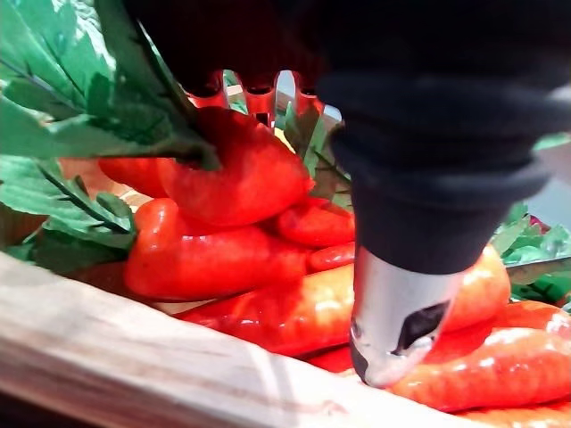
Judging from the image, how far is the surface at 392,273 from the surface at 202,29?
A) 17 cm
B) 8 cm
B
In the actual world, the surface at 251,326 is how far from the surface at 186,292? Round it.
3 cm
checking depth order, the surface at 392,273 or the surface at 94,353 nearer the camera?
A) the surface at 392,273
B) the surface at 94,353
A
